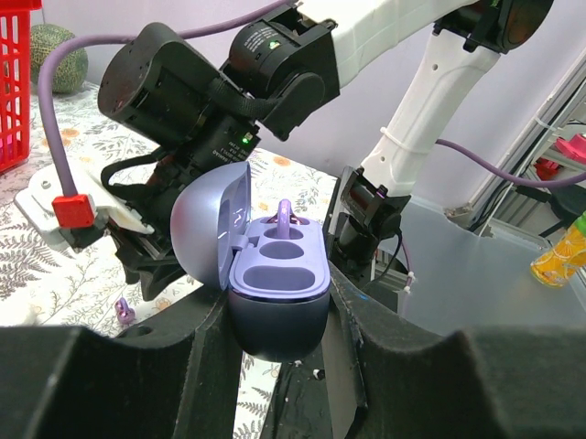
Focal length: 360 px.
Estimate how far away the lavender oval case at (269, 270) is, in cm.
10.2
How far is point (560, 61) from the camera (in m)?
0.61
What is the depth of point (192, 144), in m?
0.27
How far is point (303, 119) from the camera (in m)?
0.28
